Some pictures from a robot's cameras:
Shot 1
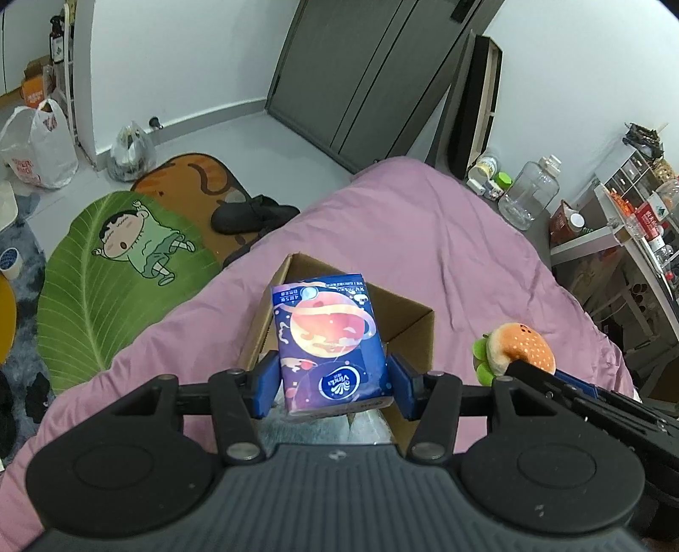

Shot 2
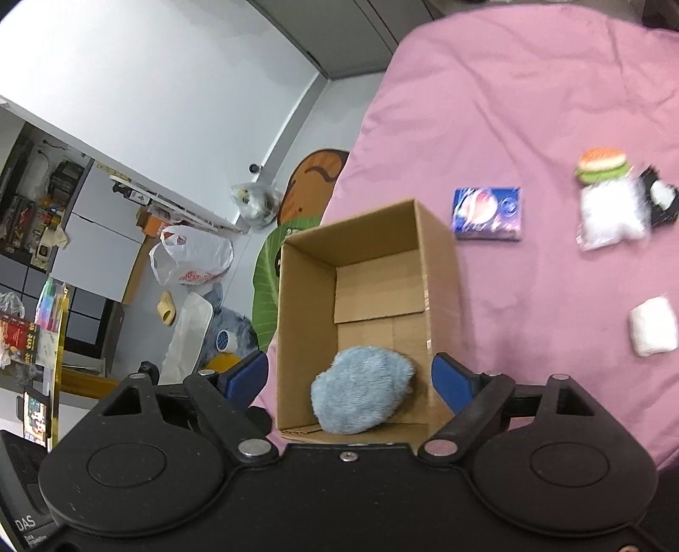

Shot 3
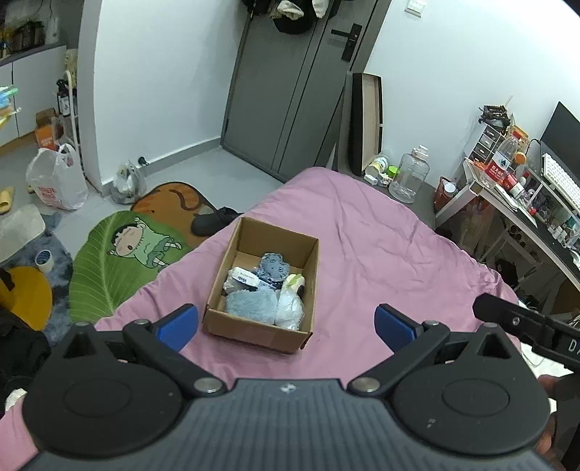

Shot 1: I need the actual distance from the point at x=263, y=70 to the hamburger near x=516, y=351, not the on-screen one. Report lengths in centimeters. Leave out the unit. 156.9
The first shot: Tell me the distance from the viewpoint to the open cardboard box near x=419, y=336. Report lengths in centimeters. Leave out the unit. 30.8
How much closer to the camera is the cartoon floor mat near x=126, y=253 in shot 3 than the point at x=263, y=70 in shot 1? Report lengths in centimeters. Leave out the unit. 25.4
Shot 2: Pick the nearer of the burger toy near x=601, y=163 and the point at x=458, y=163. burger toy near x=601, y=163
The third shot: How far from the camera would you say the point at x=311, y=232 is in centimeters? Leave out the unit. 65.6
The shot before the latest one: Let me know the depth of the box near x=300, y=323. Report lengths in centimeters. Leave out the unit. 32.6
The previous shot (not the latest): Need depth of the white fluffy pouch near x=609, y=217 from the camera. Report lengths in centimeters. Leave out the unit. 20.7
